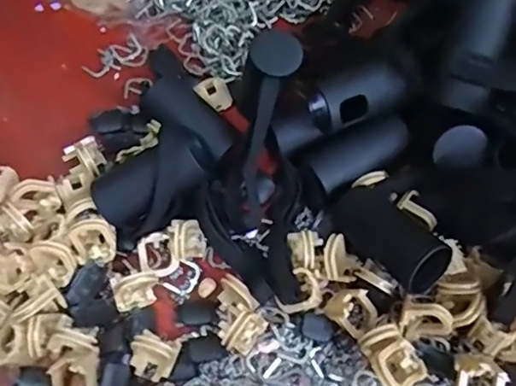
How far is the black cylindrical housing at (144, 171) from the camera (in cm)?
30.1
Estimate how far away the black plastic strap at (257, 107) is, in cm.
30.8
